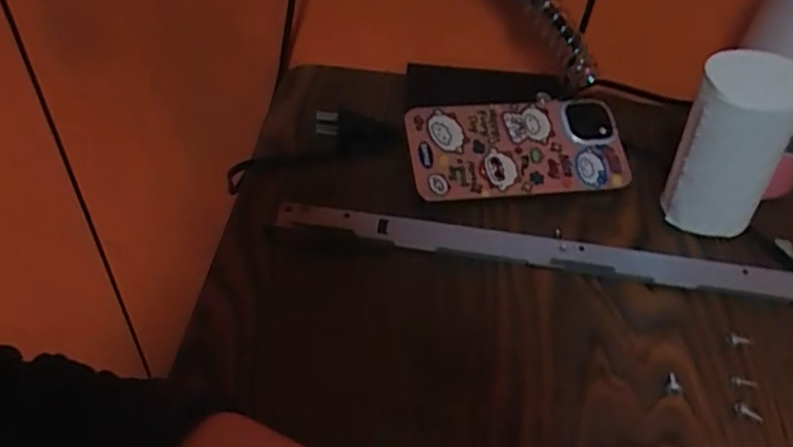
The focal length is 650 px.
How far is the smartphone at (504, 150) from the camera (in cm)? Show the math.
Edges: (411, 155), (621, 143)
Real span parallel to the image plane: about 13.5 cm
Apparent span = sqrt((621 - 411)^2 + (155 - 143)^2) = 210 px
Distance from the camera = focal length * real span / apparent span = 650 * 13.5 / 210 = 41.8 cm
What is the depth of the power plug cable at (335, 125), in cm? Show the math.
Edges: (226, 177), (396, 127)
Real span parallel to the image plane: about 11.7 cm
Apparent span = sqrt((396 - 226)^2 + (177 - 127)^2) = 177 px
Distance from the camera = focal length * real span / apparent span = 650 * 11.7 / 177 = 43.0 cm
